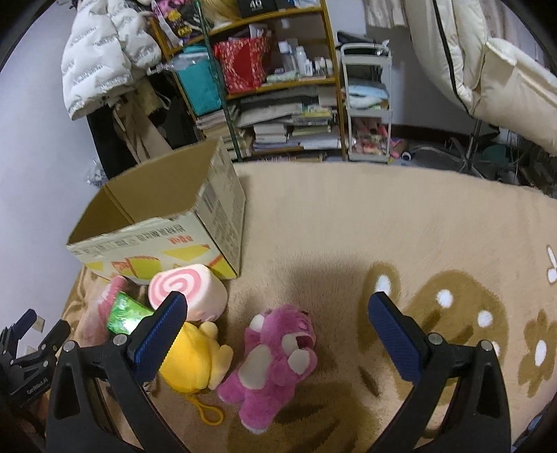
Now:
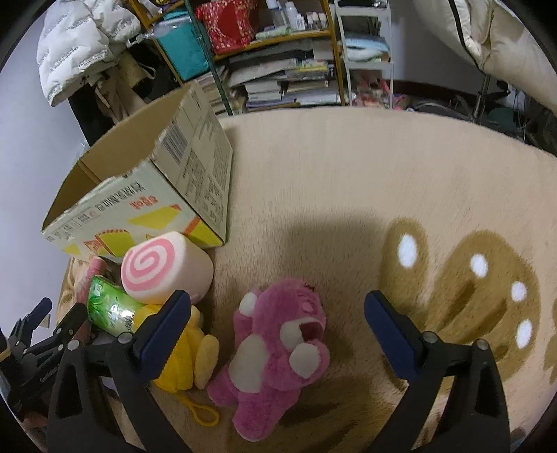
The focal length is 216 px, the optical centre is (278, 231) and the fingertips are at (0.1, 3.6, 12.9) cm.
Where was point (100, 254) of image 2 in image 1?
[124, 274]
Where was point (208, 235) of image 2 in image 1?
[226, 269]
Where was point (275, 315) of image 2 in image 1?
[278, 330]
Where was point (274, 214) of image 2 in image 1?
[279, 256]
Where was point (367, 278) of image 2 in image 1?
[349, 308]
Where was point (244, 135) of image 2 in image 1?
[255, 184]
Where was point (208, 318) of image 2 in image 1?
[222, 333]
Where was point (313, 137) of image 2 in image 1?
[313, 191]
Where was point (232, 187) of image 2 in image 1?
[244, 230]
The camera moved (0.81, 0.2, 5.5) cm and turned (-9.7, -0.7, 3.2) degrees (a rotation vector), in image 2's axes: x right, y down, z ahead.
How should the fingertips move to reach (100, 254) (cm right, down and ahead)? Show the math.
Match in image 1: (124, 274)
Lens distortion: too large to triangulate
Depth by eye ≈ 19.7 cm
Right of the camera ≈ -21.8 cm
Down from the camera ≈ 2.8 cm
Offset = (right, down, depth) - fingertips = (-21.8, 2.8, 19.7) - (0.1, 3.6, 12.9) = (-21.9, -0.8, 6.8) cm
Would closing now pinch that exact spot? no
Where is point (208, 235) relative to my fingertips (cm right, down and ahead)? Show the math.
Match in image 1: (226, 269)
Lens distortion: small
Without the rotation = (226, 269) rotated by (9.7, 0.7, -3.2) degrees = (231, 235)
Parallax in x = 231 - 208 = 23 px
Pixels from centre = 231 - 278 = -47 px
Depth = (focal length × move right - pixels from centre × move ahead) / parallax = (216 × 0.81 - (-47) × 5.5) / 23 = (174.96 - (-258.5)) / 23 = 433.46 / 23 = 18.8 cm
Right of the camera ≈ -6.3 cm
Down from the camera ≈ 0.4 cm
Offset = (right, down, depth) - fingertips = (-6.3, 0.4, 18.8) - (0.1, 3.6, 12.9) = (-6.4, -3.2, 5.9) cm
Would closing now pinch that exact spot? no
